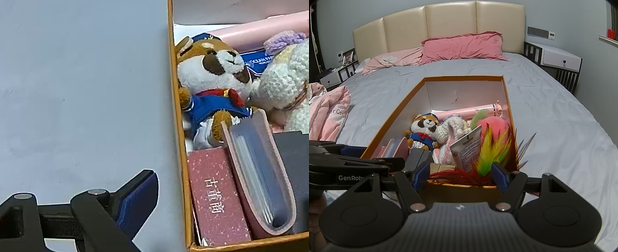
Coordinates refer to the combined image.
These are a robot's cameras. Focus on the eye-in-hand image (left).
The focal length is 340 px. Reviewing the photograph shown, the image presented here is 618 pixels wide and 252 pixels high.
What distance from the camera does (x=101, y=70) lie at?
334mm

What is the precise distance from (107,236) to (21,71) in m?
0.309

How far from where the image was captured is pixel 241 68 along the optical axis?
24.9cm

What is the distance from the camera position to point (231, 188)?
0.142m

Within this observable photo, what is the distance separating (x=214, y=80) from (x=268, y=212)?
0.430 ft

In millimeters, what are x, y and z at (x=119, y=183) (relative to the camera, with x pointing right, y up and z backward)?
(-27, -43, -254)

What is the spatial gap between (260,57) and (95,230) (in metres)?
0.261

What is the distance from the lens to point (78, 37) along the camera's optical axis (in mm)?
374

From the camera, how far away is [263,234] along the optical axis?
125mm

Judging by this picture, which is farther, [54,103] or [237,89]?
[54,103]

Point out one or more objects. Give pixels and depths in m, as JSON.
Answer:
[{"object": "sailor suit", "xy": [211, 106], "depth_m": 0.228}, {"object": "pink card wallet", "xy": [262, 178], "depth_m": 0.135}, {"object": "red booklet", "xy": [218, 203], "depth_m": 0.139}, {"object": "pink tube", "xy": [282, 27], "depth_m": 0.298}]

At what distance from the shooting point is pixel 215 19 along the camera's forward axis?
0.362 metres

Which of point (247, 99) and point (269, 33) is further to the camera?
point (269, 33)

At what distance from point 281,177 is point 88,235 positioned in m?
0.085

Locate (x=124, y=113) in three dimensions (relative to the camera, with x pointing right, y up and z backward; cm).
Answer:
(-2.7, 1.1, -29.5)

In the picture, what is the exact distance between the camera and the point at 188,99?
0.789 feet

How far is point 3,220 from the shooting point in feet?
0.296

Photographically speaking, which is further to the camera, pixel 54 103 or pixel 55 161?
pixel 54 103
